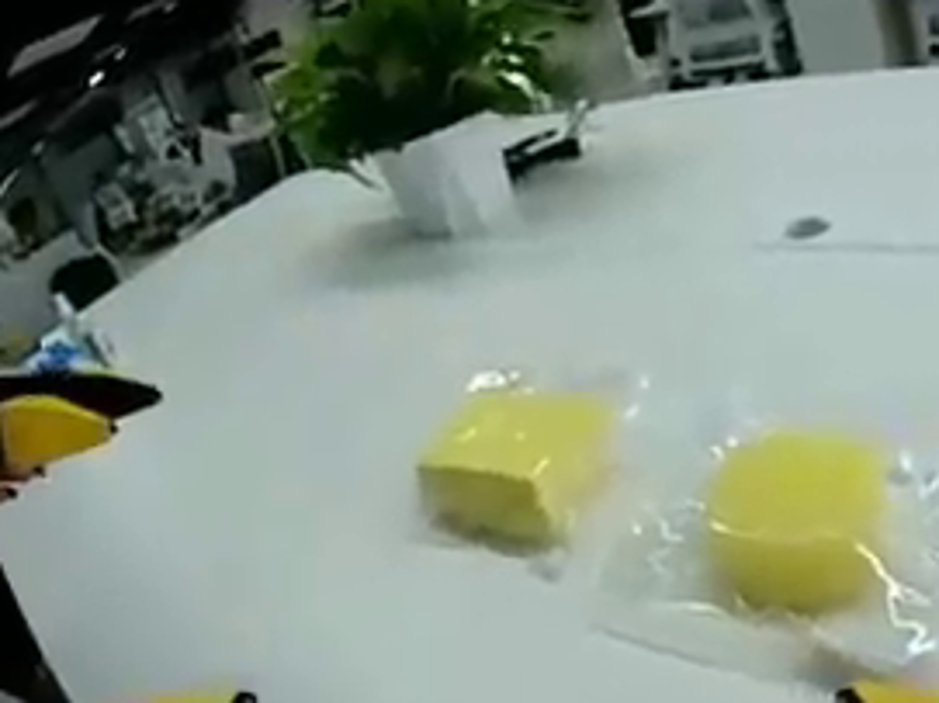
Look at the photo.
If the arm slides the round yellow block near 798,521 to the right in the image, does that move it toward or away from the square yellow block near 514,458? away from
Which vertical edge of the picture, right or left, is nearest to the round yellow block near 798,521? right
